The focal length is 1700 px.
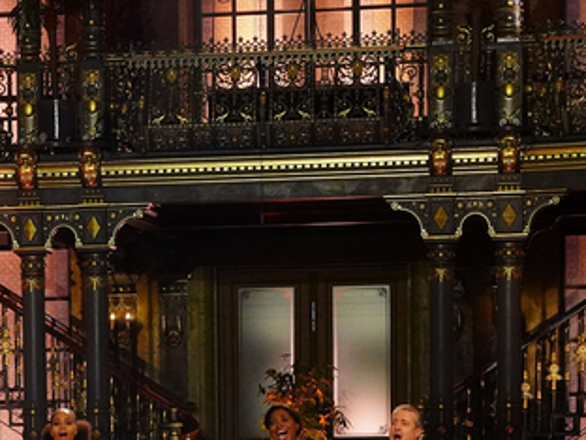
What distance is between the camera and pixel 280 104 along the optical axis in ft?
47.3

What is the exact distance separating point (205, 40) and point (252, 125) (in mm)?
2802

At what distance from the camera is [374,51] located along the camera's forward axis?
14.1 meters

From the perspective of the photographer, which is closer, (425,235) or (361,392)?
(425,235)

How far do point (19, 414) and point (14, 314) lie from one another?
1.34 metres

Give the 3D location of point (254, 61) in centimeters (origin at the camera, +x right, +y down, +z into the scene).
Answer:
(-33, -134, 1439)

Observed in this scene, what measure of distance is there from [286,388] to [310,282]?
3471mm

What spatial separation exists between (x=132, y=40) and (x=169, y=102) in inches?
87.9

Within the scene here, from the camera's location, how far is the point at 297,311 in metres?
16.8

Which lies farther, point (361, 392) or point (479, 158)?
point (361, 392)

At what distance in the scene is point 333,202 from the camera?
1584 centimetres

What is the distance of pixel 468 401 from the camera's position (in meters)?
14.8

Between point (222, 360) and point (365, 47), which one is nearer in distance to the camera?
point (365, 47)

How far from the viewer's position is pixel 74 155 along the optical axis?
14307 mm

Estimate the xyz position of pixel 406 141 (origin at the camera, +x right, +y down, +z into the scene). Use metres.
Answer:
(0.93, -0.64, 14.02)

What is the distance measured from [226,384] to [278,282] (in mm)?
1127

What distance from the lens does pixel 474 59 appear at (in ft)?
45.4

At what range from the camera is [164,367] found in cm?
1657

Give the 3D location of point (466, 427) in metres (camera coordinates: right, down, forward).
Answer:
(1.50, 1.80, 14.70)

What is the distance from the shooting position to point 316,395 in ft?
43.2

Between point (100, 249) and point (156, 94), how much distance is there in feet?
4.60
